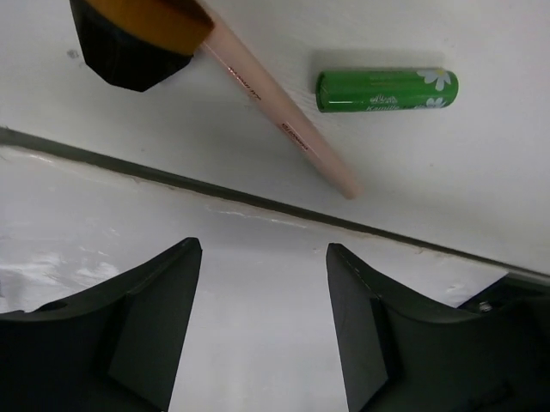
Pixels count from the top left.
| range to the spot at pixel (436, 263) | 297 mm. |
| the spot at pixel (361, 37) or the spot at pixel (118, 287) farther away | The spot at pixel (361, 37). |
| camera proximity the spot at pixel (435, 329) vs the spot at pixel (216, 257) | The spot at pixel (435, 329). |
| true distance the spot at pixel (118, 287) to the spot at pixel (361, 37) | 142 mm. |
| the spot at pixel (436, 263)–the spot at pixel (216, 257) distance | 194 mm. |
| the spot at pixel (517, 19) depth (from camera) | 159 mm. |
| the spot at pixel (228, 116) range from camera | 166 mm. |
